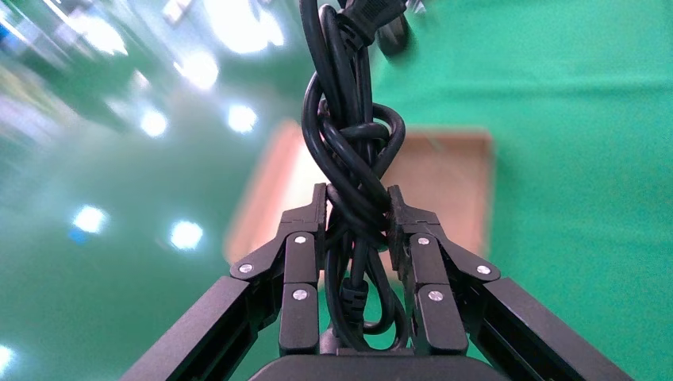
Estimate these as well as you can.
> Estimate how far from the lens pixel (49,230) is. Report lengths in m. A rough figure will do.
0.81 metres
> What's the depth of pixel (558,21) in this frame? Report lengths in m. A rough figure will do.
0.62 metres
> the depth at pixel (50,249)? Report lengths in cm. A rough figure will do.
77 centimetres
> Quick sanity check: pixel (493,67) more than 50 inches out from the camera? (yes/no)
no
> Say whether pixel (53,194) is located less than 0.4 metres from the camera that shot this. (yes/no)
no
